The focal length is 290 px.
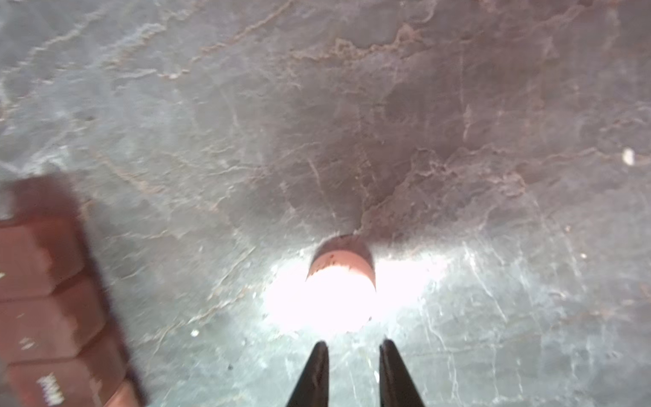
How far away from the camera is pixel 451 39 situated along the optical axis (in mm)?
99

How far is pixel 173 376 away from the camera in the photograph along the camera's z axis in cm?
16.2

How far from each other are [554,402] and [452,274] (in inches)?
3.34

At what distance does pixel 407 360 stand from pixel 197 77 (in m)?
0.15

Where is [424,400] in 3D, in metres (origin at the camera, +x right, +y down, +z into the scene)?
(0.051, 0.094, 0.144)

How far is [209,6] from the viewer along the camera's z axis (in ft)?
0.36

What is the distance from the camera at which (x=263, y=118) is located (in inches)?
4.63

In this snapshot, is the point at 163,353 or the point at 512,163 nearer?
the point at 512,163

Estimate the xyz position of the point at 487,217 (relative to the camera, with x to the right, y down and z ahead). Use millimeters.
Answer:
(68, 5, 115)

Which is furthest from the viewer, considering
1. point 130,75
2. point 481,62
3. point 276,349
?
point 276,349

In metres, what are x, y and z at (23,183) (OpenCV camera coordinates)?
(-0.135, -0.009, 0.142)

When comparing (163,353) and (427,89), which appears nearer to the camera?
(427,89)

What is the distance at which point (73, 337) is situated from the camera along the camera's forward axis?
13.3cm

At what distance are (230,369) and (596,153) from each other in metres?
0.19

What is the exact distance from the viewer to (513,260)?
11.8cm

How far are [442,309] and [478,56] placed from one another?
10.1 centimetres

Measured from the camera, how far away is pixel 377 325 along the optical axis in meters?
0.14

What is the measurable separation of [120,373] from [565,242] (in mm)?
215

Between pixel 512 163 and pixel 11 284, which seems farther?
pixel 11 284

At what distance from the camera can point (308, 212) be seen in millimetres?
126

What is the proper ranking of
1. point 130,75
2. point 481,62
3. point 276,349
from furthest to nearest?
point 276,349, point 130,75, point 481,62

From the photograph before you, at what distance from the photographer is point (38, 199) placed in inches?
5.64

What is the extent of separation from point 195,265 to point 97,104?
7.5 cm
